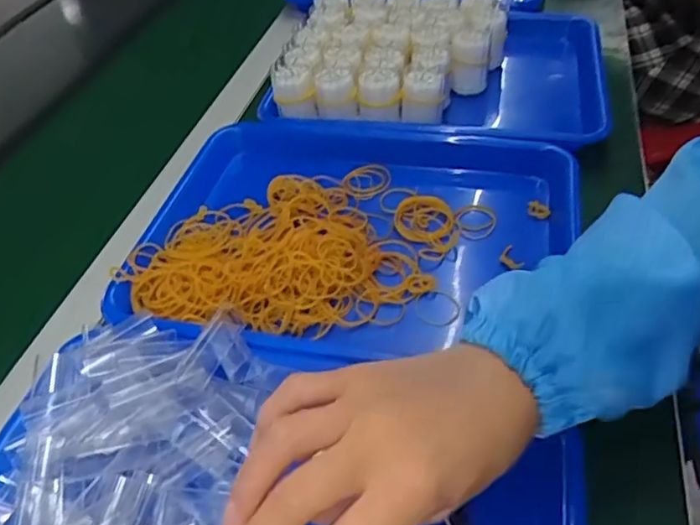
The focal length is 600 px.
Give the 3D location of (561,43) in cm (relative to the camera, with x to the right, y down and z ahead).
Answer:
(23.8, -24.7, 66.8)

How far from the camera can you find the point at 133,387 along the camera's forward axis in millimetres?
363

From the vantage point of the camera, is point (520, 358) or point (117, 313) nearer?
point (520, 358)

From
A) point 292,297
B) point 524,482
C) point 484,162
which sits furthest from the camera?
point 484,162

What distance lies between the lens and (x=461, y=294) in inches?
16.94

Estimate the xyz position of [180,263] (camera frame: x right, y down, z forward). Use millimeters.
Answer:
(-126, 1, 445)

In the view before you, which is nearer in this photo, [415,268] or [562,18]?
[415,268]

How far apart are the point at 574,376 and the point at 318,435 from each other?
11.8 centimetres

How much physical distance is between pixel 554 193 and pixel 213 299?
0.285 meters

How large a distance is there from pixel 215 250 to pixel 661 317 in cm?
31.4

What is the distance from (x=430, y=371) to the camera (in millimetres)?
289

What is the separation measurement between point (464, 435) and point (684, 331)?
13.0cm

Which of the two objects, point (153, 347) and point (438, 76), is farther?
point (438, 76)

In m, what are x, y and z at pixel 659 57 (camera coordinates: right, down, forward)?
(0.481, -0.319, 0.921)

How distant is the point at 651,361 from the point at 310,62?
40.7 cm

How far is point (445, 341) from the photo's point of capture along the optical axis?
40.1 cm

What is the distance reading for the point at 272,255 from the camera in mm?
440

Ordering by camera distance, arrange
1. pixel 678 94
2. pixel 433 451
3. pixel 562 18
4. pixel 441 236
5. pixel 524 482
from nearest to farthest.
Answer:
pixel 433 451, pixel 524 482, pixel 441 236, pixel 562 18, pixel 678 94

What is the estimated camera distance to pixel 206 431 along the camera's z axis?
34.0 centimetres

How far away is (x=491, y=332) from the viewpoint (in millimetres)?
297

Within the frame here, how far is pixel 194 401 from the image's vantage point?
35.5 centimetres

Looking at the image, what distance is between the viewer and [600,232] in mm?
331
